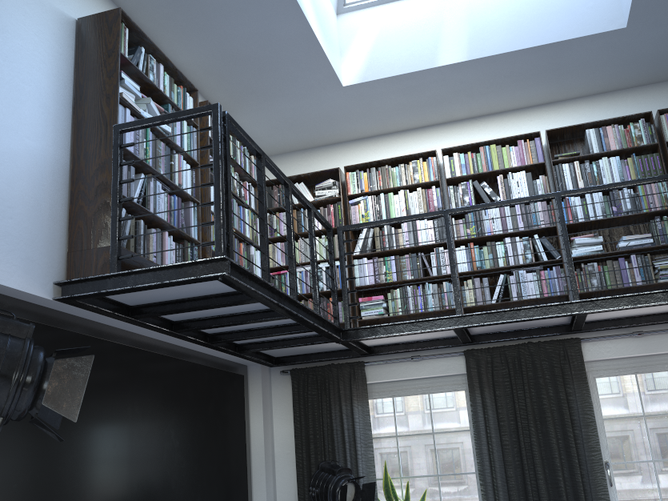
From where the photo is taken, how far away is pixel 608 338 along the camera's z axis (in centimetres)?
582

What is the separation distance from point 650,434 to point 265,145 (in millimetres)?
4193

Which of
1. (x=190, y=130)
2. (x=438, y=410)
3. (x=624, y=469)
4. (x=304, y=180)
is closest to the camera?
(x=190, y=130)

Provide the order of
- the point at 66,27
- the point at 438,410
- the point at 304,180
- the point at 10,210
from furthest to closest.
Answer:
the point at 304,180 > the point at 438,410 > the point at 66,27 > the point at 10,210

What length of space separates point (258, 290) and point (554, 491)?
10.6ft

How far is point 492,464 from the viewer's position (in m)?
5.69

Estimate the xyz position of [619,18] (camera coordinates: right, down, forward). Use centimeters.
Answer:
(217, -177, 540)

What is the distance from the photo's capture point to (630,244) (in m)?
5.70

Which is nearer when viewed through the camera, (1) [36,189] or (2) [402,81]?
(1) [36,189]

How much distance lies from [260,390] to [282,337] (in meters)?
0.94

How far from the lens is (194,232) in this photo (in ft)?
15.4

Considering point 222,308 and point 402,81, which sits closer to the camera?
point 222,308

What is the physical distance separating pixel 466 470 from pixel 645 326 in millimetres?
1873

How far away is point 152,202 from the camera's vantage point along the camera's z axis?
418 centimetres

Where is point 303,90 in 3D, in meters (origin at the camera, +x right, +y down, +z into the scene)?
(-0.25, -1.34, 5.89)

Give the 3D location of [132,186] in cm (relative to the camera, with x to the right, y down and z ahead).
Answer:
(-114, -36, 397)

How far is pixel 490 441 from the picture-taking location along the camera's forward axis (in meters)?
5.73

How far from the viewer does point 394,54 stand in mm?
5836

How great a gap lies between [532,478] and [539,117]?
10.3 feet

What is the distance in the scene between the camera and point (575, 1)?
5531 mm

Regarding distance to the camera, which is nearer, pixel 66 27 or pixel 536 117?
pixel 66 27

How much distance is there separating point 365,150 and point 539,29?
1.99 m

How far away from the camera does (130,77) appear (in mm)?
4258
